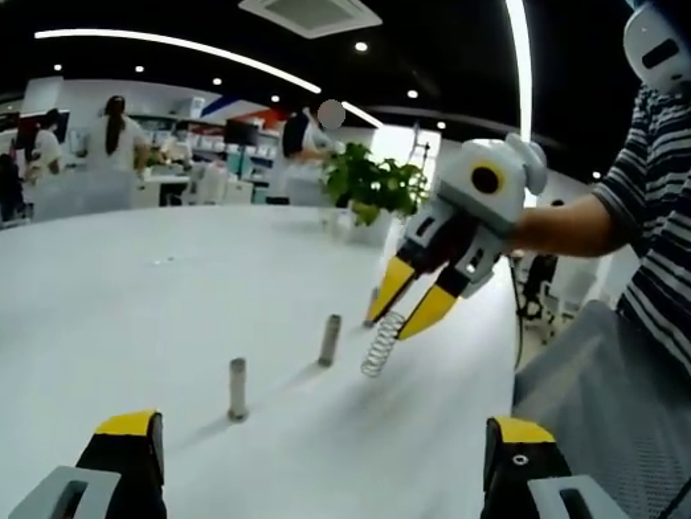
Prompt: Camera distance of pixel [89, 258], in inches? Round it. Just the number.
Response: 15

Prompt: Estimate depth: pixel [193, 123]. Use inches. Round it. Just the number.
Response: 168

Prompt: Based on this photo, what's the distance between pixel [253, 338] and pixel [89, 258], in inches? Round it. Just the number.
Response: 16

Prompt: Estimate the extra distance from the camera to pixel [354, 139] compared with pixel [268, 388]. Use inches. Round it. Just the number.
Response: 213

